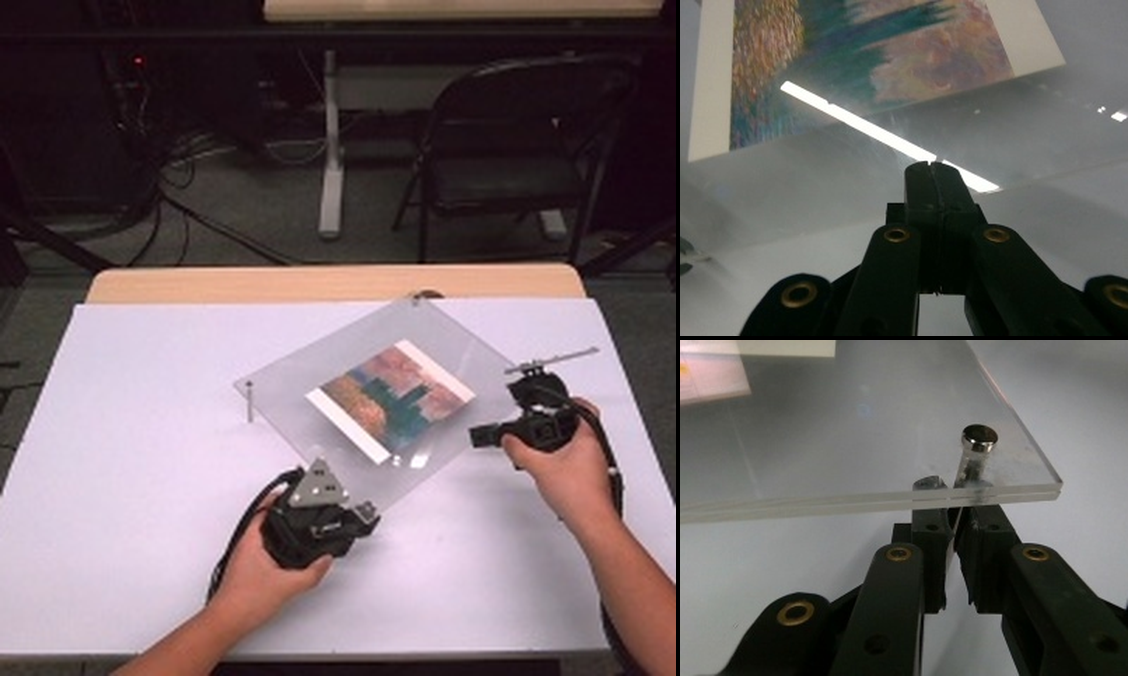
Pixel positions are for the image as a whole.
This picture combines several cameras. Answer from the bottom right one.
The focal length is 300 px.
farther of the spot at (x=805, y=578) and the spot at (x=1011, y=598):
spot at (x=805, y=578)
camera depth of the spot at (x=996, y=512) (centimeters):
8.7
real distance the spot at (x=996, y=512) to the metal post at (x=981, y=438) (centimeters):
2.2
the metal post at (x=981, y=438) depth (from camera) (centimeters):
8.4
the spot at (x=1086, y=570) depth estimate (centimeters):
13.4
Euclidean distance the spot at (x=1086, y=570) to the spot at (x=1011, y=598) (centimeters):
8.5
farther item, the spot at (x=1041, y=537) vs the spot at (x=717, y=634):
spot at (x=1041, y=537)
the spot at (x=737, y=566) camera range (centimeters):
12.2
